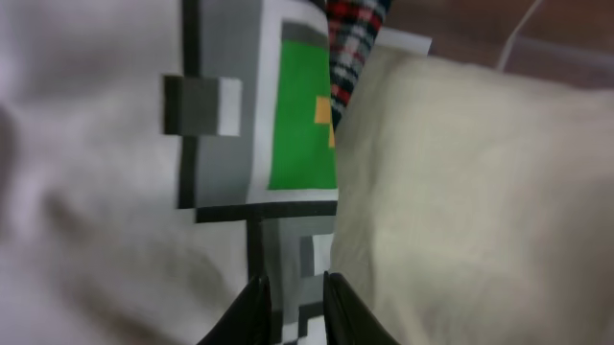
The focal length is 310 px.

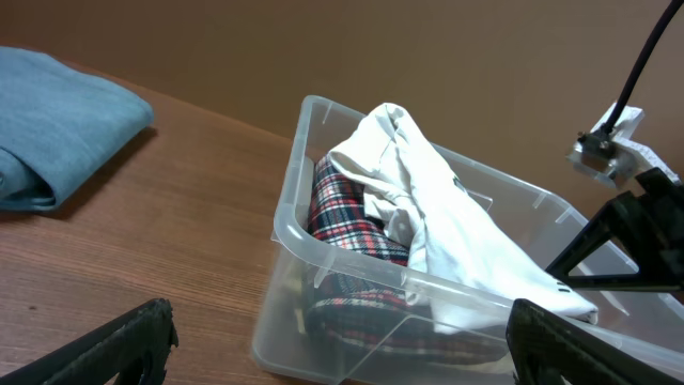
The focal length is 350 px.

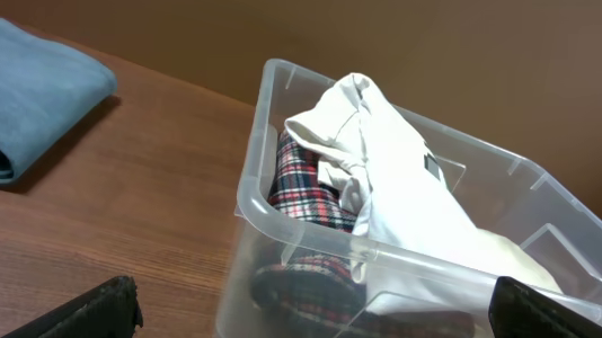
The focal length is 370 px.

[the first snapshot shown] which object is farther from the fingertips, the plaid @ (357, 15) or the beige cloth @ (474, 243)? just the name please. The plaid
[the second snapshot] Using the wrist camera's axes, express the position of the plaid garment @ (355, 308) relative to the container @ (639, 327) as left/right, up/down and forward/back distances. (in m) Left by 0.283 metres, up by 0.062 metres, back by 0.129 metres
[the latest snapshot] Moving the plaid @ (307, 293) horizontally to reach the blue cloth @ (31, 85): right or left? Left
